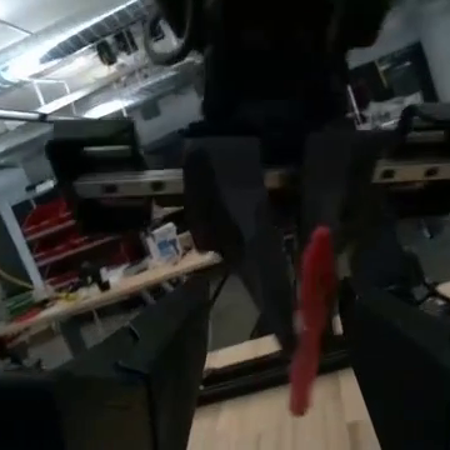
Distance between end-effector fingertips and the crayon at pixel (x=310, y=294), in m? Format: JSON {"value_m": 0.007}
